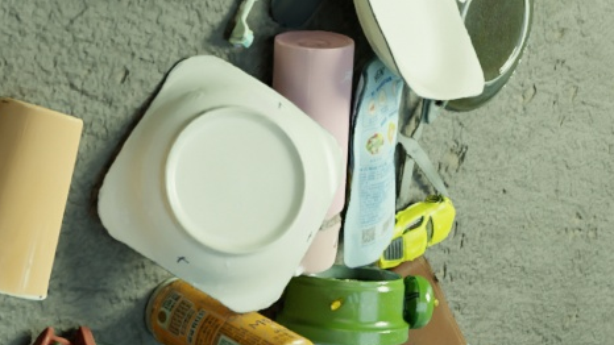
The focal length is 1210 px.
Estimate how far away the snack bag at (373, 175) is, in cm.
105.5
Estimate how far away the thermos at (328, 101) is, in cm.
99.4
